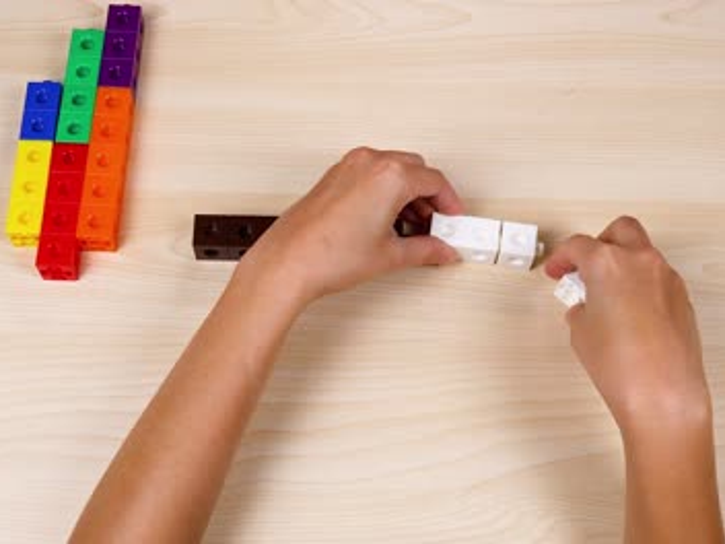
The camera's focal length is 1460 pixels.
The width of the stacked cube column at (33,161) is 1.9 cm.
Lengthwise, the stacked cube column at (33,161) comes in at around 9.9 cm.
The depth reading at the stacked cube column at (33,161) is 87.8 cm.
